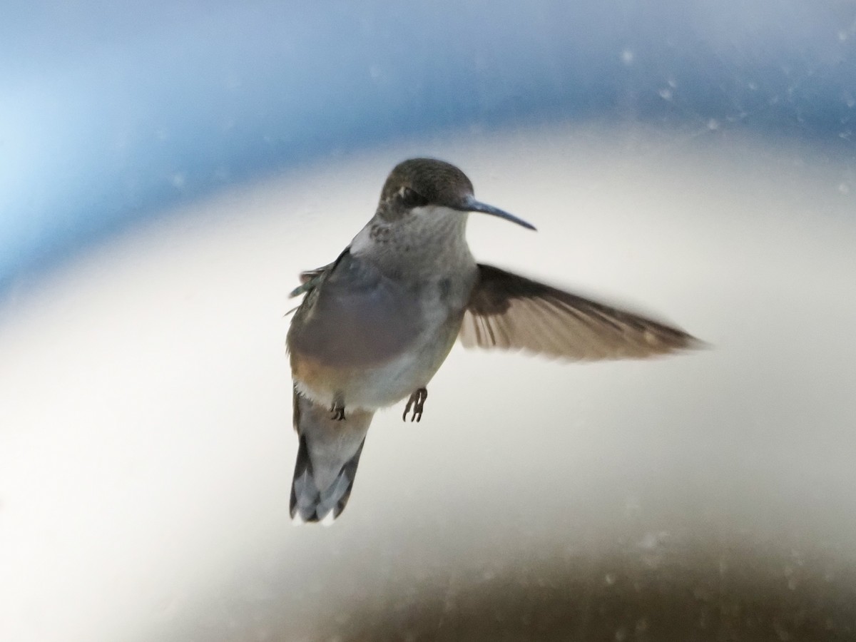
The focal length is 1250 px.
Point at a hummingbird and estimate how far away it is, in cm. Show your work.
Pixel: (419, 322)
Edge pixels: (296, 388), (632, 312)
Size in the image = √((632 − 296)² + (388 − 312)²) = 344 px
Actual size ≈ 6.3 cm
Depth = focal length × actual size ÷ size in the image = 1250 × 6.3 ÷ 344 = 22.9 cm
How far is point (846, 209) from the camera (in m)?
0.289
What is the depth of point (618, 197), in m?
0.310
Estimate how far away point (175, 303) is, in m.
0.314
